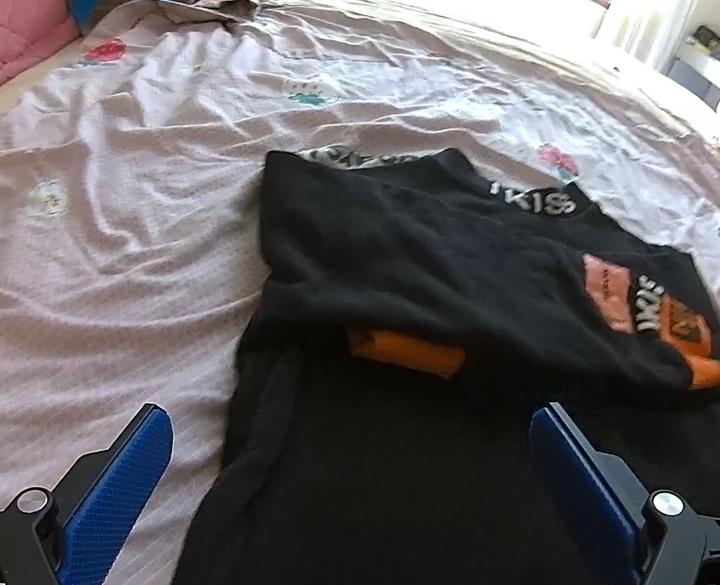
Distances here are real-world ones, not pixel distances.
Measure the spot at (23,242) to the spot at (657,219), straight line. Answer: 0.604 meters
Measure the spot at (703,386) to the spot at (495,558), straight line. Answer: 0.215 meters
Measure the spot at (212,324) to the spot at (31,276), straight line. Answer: 0.117 meters
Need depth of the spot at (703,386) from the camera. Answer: 0.236 meters
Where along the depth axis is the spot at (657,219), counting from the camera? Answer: 0.433 meters
